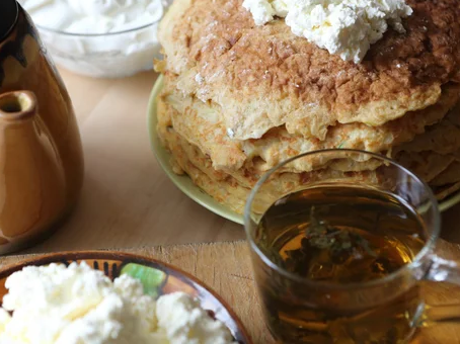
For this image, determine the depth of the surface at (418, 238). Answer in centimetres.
~58.1 centimetres
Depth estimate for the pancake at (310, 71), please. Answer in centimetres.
~64.2 centimetres
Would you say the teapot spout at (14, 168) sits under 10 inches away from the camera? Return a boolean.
false
